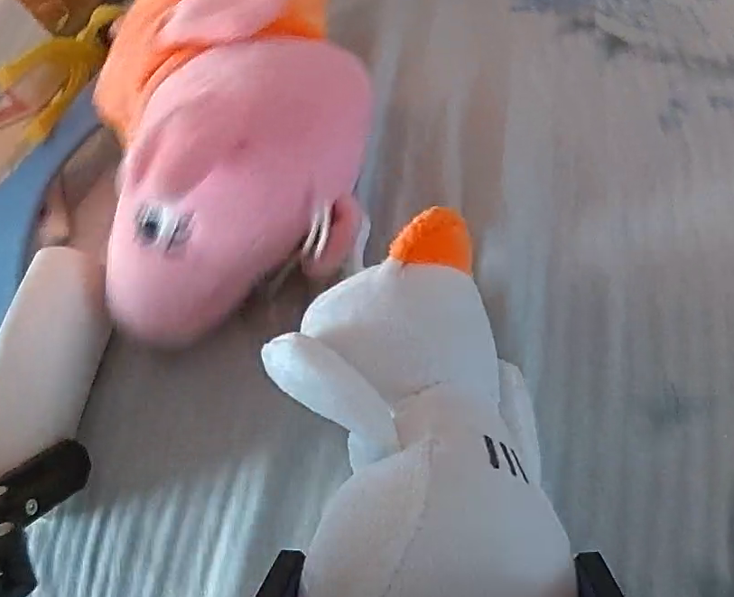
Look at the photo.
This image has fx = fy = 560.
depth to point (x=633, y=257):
17 cm.
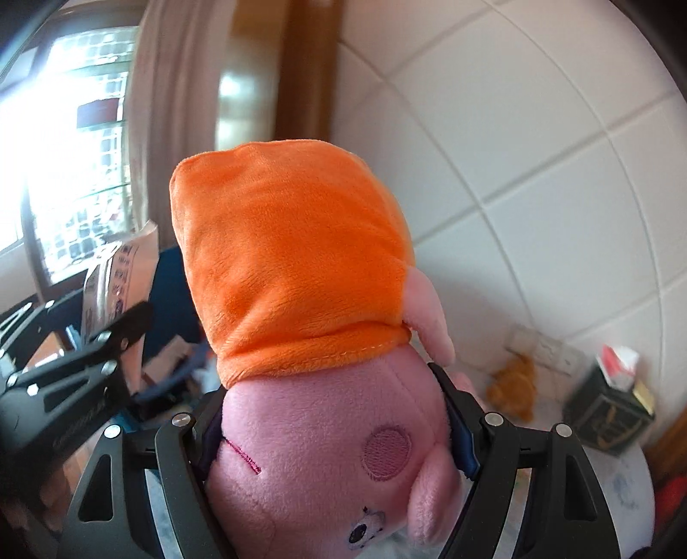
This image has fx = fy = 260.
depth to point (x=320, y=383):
8 cm.
